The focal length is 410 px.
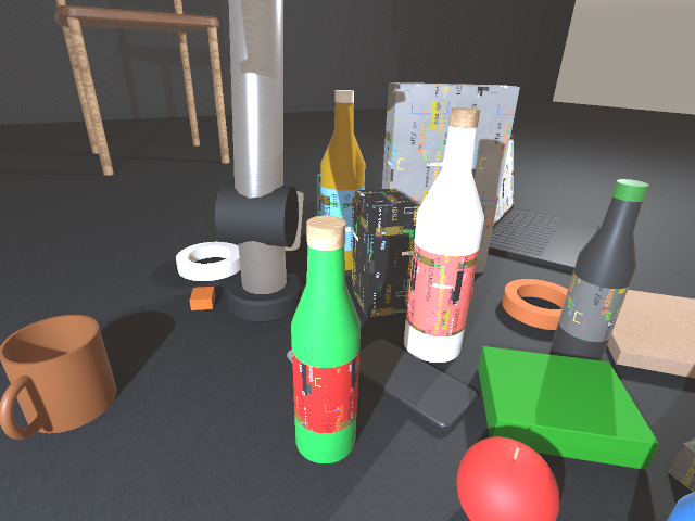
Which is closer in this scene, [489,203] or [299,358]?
[299,358]

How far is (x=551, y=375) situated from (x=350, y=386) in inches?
9.58

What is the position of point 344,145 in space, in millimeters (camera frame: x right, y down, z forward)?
(-4, -185, 660)

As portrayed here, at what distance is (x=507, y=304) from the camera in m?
0.63

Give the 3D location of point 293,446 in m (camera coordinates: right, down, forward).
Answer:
(-0.053, 0.183, 0.402)

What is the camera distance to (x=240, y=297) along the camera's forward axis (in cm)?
58.3

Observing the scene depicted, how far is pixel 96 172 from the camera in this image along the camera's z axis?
4.356 feet

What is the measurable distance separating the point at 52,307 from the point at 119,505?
0.39m

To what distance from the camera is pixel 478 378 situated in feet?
1.63

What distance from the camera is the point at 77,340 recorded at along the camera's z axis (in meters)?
0.46

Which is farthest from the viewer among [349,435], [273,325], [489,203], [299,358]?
[489,203]

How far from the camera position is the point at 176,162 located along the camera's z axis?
58.31 inches

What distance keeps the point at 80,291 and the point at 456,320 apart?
582mm

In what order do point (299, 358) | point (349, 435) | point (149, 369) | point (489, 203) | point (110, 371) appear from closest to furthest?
point (299, 358) → point (349, 435) → point (110, 371) → point (149, 369) → point (489, 203)

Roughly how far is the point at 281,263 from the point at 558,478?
412 millimetres

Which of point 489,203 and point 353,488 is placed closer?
point 353,488

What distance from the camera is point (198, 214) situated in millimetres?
992

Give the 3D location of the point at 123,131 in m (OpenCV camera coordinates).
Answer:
(-1.123, -0.644, 2.046)

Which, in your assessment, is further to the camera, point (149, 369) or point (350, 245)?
point (350, 245)

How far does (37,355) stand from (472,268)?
19.22 inches

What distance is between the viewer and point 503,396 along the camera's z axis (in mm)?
421

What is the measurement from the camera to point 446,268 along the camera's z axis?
462 millimetres
